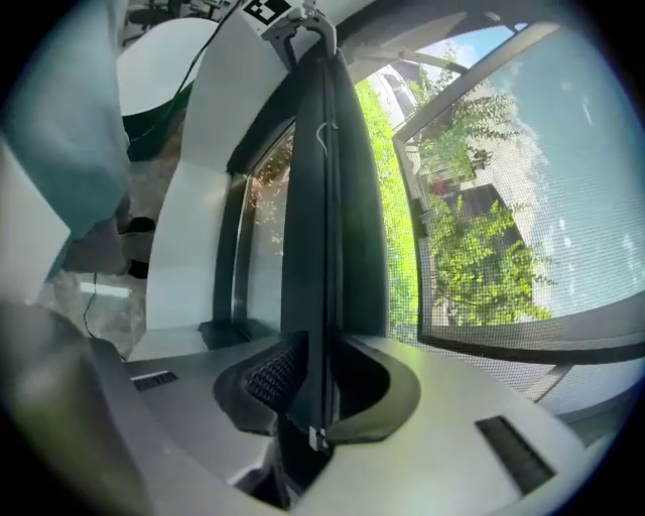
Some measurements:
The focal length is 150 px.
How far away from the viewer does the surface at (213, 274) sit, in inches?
23.6
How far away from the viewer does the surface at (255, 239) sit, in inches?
25.4
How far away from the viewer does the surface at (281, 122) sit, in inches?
17.2
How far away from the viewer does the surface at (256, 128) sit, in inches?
17.7
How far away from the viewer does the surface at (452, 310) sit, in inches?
11.4
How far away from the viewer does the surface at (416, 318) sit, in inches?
13.9
